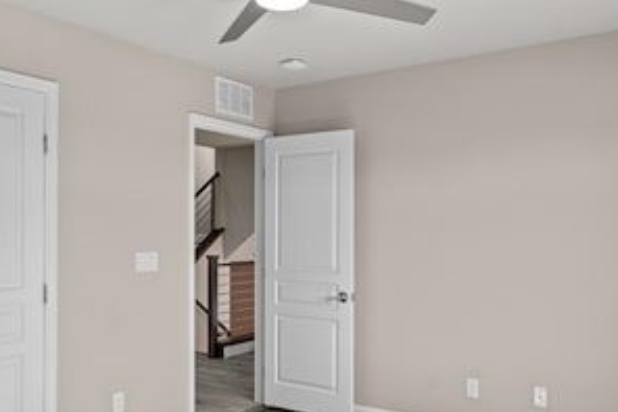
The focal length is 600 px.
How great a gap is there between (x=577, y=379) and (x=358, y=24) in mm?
2466

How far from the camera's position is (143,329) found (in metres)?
3.84

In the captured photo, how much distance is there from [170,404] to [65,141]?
6.02 feet

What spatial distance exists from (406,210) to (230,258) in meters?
3.96

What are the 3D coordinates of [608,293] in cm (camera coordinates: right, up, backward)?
(176, -53, -353)

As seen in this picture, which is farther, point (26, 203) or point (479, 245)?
point (479, 245)

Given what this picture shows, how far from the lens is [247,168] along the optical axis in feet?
25.0

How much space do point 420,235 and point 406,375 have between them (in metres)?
1.01

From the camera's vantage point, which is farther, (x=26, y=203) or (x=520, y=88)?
(x=520, y=88)

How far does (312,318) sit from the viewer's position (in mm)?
4628

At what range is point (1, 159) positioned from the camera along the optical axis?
3111mm

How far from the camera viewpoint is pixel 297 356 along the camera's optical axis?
4.69 meters

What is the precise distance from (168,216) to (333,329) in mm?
1492

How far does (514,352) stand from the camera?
3.81m

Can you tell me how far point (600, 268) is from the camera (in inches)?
140

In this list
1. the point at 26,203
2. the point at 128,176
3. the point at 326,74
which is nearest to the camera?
the point at 26,203

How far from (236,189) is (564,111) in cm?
483

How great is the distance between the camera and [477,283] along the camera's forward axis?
3.98 meters

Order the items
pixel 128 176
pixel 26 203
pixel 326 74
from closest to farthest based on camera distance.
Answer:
pixel 26 203
pixel 128 176
pixel 326 74

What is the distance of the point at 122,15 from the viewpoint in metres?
3.37

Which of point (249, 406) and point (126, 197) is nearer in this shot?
point (126, 197)

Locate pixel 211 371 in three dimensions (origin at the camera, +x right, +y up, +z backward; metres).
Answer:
(-1.02, -1.75, -6.26)

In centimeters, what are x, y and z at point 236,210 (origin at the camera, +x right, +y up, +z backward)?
(-93, -8, -786)
